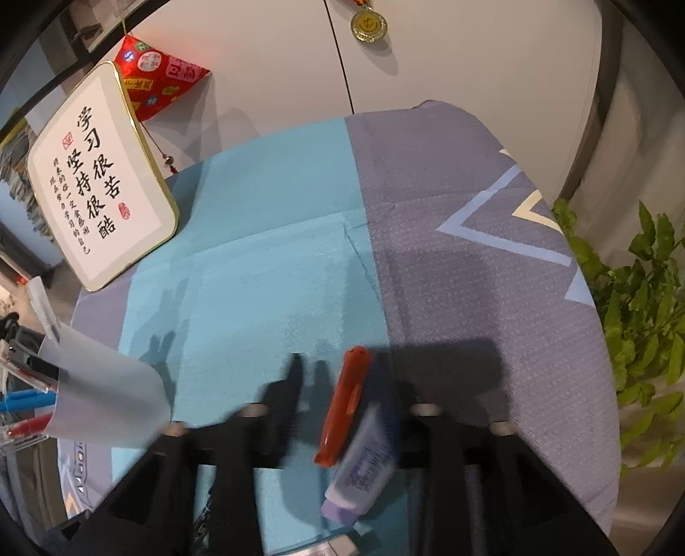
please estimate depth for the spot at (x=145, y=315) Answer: Approx. 196 mm
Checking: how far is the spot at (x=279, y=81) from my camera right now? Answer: Approx. 349 mm
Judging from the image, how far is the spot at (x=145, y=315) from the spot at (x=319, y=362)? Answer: Approx. 177 mm
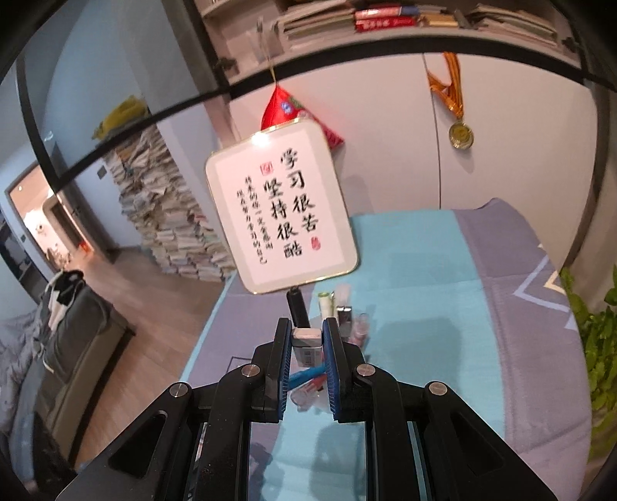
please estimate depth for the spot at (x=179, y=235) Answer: Approx. 1146 mm
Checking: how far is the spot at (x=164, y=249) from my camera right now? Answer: Approx. 1336 mm
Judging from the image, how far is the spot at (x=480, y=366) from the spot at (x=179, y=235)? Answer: Approx. 1324 mm
